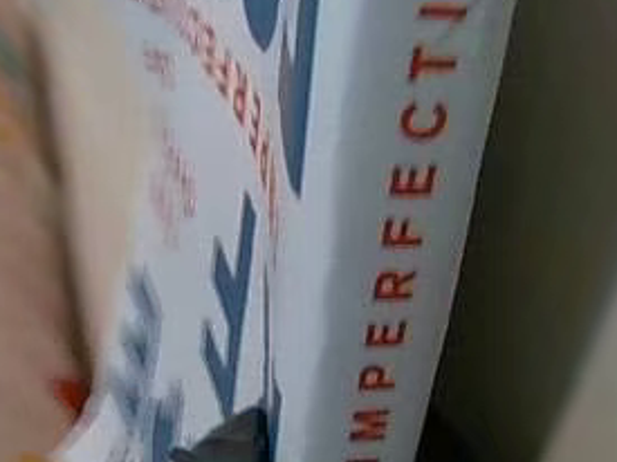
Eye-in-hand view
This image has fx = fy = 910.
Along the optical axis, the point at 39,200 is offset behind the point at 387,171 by 13.5 in.
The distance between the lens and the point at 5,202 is 15.3 in.
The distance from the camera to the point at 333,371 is 2.8 in.
